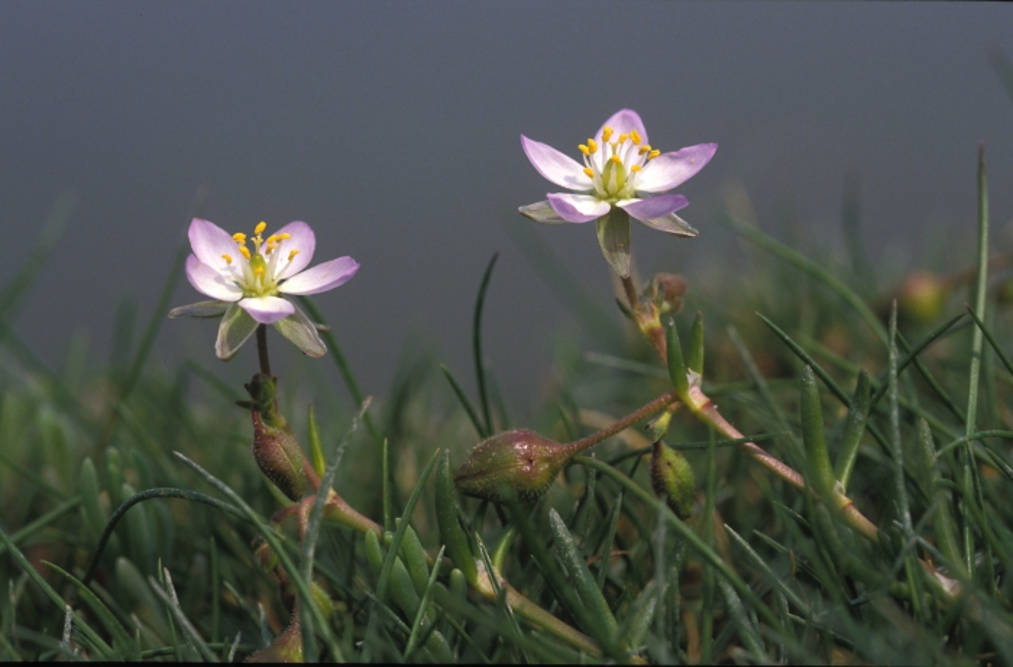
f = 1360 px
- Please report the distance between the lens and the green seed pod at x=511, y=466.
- around 92 millimeters
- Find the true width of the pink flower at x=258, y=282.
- around 11 millimeters
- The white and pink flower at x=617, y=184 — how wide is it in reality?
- around 14 millimeters
